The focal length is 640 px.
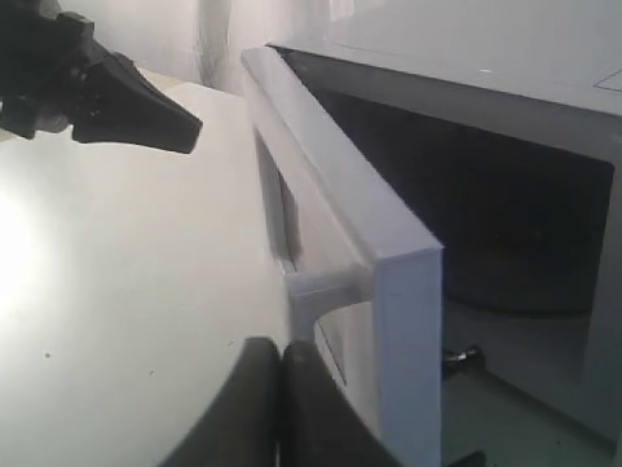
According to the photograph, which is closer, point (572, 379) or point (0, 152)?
point (572, 379)

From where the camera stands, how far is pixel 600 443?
1.605 ft

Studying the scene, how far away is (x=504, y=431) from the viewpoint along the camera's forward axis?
51.0 cm

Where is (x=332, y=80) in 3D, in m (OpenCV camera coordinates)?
(0.017, -0.122, 0.508)

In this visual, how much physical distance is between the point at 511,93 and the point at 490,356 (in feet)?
0.783

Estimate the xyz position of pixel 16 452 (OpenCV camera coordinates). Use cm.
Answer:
(-22.8, 16.9, 48.9)

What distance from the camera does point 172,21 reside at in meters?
1.350

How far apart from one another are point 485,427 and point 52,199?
645 mm

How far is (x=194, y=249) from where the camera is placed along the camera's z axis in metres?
0.730

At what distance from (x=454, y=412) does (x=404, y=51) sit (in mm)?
293

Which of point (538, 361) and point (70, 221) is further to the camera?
point (70, 221)

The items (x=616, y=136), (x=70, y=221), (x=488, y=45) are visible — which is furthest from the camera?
(x=70, y=221)

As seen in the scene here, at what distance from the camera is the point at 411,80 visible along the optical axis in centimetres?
45.3

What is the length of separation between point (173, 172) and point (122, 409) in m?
0.464

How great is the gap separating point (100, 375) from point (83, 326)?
82 millimetres

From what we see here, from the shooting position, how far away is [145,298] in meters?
0.654

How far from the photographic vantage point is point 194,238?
750mm

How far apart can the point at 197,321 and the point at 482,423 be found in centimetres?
27.2

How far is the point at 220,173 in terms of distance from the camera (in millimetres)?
902

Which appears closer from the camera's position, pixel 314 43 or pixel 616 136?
pixel 616 136

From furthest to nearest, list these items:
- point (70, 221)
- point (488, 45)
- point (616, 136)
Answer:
point (70, 221) → point (488, 45) → point (616, 136)

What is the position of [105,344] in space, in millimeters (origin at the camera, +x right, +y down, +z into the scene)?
(-193, 104, 592)

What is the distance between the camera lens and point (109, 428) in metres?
0.503
